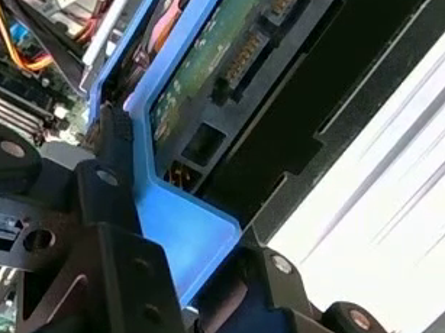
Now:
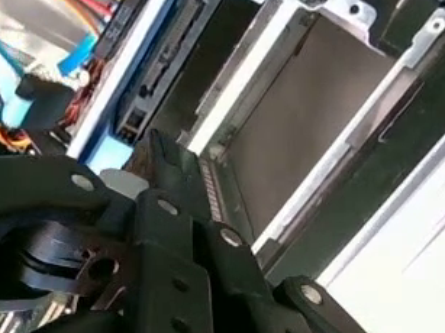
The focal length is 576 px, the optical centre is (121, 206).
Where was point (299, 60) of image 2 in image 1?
out of view
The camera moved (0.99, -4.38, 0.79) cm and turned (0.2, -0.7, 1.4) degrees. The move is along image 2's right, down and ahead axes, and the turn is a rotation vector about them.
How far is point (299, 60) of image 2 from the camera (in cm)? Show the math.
In image 1: out of view, so can't triangulate
Depth ≈ 32.4 cm
